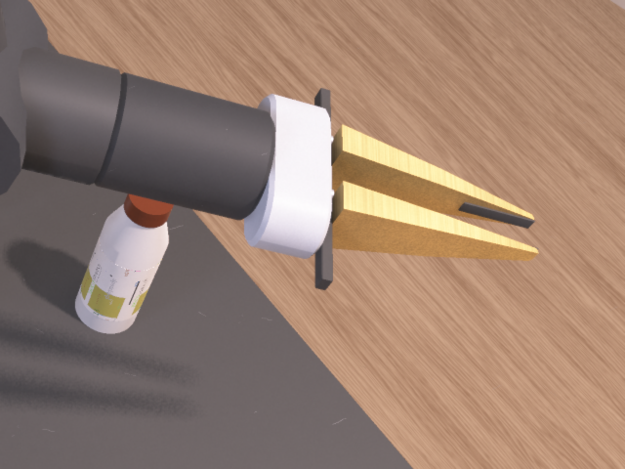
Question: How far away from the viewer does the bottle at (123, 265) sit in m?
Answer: 0.8 metres

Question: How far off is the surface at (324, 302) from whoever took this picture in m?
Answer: 1.9 metres

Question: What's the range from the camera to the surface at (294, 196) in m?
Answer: 0.6 metres

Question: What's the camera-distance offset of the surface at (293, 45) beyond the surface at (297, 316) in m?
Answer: 0.4 metres

